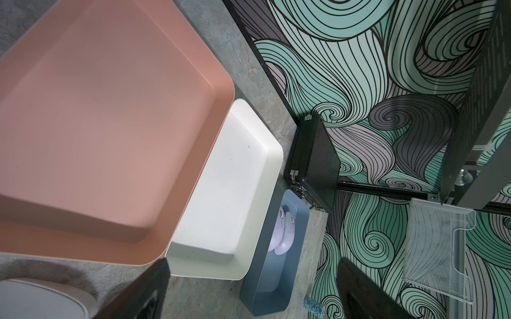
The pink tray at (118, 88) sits 23.4 cm from the gripper's fingertips.
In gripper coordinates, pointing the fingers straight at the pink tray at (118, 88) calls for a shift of 15.6 cm to the left and 6.7 cm up.
